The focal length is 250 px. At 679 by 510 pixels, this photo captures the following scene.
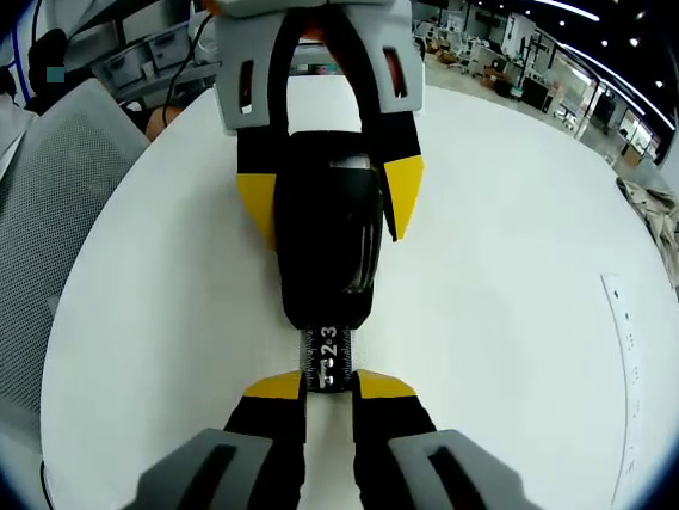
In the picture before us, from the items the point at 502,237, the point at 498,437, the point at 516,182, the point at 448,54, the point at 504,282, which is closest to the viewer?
the point at 498,437

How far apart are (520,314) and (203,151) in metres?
0.35

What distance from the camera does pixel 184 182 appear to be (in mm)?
212

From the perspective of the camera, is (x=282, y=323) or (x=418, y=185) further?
(x=282, y=323)

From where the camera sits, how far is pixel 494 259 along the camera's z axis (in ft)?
0.57

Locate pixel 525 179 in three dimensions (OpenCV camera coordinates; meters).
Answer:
(0.237, -0.094, 0.247)

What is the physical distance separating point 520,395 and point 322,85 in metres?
0.48

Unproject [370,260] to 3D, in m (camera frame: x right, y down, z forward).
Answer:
(0.012, 0.002, 0.100)

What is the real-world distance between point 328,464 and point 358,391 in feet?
0.19

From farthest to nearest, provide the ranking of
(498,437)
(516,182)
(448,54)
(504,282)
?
(448,54) → (516,182) → (504,282) → (498,437)

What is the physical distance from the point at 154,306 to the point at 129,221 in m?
0.11

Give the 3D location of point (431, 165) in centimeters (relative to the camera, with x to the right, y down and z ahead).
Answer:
(9.5, -9.2, 23.8)

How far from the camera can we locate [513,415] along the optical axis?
10.8 centimetres

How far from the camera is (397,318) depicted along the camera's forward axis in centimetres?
14.7

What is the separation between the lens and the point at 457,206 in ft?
0.67

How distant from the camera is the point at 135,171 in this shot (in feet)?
0.75

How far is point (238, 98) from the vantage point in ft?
0.30

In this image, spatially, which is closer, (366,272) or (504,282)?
(366,272)

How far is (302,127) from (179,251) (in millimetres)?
198

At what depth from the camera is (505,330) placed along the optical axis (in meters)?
0.14

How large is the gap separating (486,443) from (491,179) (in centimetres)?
25.0

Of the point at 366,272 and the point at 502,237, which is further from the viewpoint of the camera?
the point at 502,237

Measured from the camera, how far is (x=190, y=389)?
113 mm
